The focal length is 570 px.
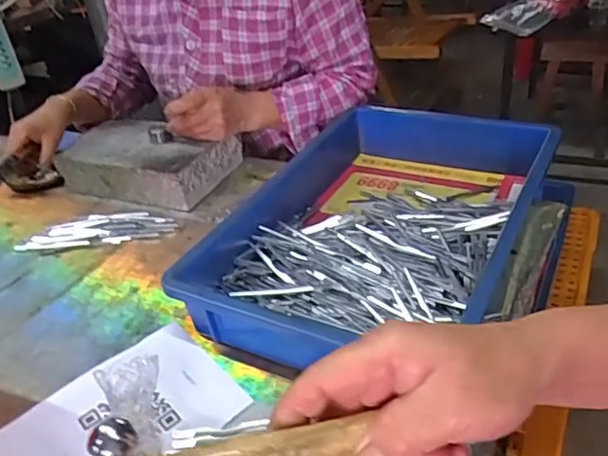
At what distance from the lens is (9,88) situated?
133.4 centimetres

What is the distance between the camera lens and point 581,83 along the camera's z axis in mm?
1817

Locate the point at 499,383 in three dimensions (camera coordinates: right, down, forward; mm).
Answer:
(81, 65, 237)

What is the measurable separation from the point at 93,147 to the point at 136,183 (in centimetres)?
12.1

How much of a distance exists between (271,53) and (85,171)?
0.32 m

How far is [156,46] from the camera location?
91.5cm

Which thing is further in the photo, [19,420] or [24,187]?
[24,187]

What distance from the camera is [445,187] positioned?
0.73 m

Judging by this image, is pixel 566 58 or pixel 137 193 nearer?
pixel 137 193

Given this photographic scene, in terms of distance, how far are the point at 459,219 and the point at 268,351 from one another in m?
0.27

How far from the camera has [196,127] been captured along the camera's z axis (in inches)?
31.62

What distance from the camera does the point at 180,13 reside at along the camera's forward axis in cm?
85.6

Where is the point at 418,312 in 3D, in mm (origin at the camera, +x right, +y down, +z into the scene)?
(105, 77, 523)

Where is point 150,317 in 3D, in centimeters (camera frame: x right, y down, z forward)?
(-16.4, 9.5, 61.2)

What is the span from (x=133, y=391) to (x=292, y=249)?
0.746ft

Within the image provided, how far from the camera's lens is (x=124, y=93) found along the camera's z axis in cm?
102.9

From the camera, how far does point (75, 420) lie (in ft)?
1.66

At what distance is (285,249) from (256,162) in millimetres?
272

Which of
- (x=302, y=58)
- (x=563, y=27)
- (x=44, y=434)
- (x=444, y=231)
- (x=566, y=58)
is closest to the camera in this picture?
(x=44, y=434)

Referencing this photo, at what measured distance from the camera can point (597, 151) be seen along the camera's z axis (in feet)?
4.96

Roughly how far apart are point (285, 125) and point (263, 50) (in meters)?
0.11

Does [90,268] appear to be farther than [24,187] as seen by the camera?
No

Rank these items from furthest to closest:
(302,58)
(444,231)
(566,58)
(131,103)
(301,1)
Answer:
(566,58), (131,103), (302,58), (301,1), (444,231)
